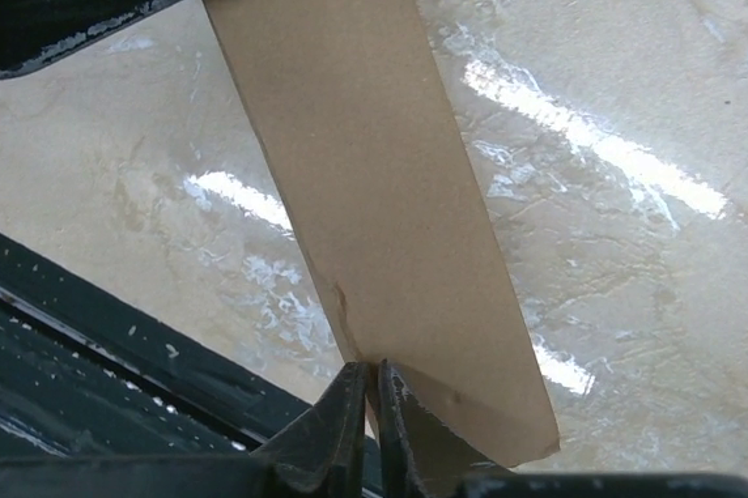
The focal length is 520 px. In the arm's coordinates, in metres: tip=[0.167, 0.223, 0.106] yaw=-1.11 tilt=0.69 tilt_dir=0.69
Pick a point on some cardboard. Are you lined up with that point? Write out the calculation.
Cardboard: at (334, 71)
Going straight down, the gripper lands at: (410, 306)
Error right in the picture ≈ -0.013 m
Error up in the picture ≈ 0.084 m
Picture right, in the arm's axes = (cos(yaw), sin(yaw)) = (cos(-1.11), sin(-1.11)) = (0.445, -0.896)
Picture up, in the arm's axes = (-sin(yaw), cos(yaw)) = (0.896, 0.445)
Move = error right × picture right + error up × picture up = -0.013 × (0.445, -0.896) + 0.084 × (0.896, 0.445) = (0.069, 0.049) m
Target = tip + move = (0.167, 0.223) + (0.069, 0.049) = (0.236, 0.272) m
Distance to move = √(0.069² + 0.049²) = 0.085 m
Lined up (within 0.02 m)? 0.085 ≥ 0.02, so no
